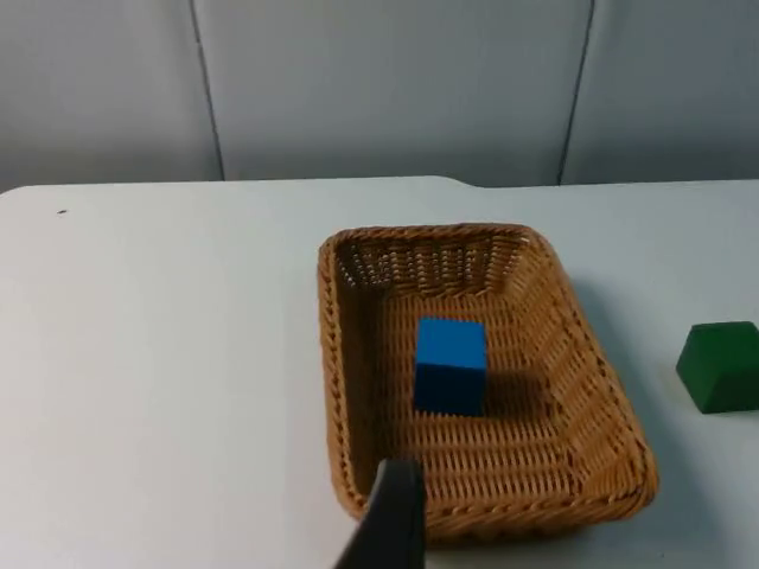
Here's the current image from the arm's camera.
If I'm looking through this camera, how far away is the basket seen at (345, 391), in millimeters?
Approximately 489 mm.

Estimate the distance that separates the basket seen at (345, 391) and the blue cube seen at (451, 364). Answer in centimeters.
Approximately 7.7 cm.

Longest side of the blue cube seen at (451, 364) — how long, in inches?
Approximately 2.7 in.

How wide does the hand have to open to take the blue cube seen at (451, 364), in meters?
Approximately 0.049 m.

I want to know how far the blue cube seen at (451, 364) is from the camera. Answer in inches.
Approximately 20.0 in.

